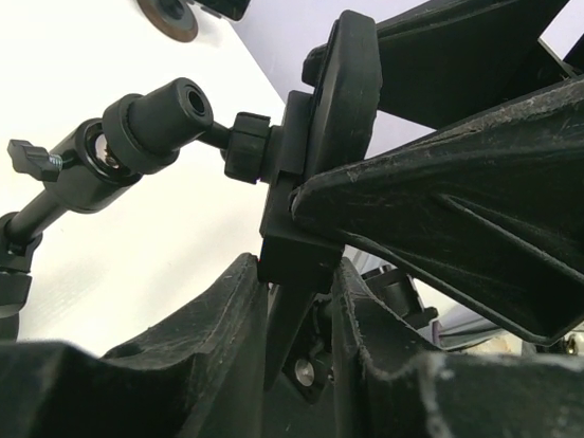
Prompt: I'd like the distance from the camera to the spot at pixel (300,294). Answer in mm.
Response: 142 millimetres

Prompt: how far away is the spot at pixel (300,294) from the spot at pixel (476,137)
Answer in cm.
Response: 7.0 centimetres

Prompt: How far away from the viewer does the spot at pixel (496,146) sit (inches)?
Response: 3.9 inches

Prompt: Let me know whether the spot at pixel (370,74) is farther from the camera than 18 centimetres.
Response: no

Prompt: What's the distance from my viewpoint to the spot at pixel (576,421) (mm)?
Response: 29 millimetres

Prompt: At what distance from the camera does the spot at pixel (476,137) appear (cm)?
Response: 10.2 centimetres

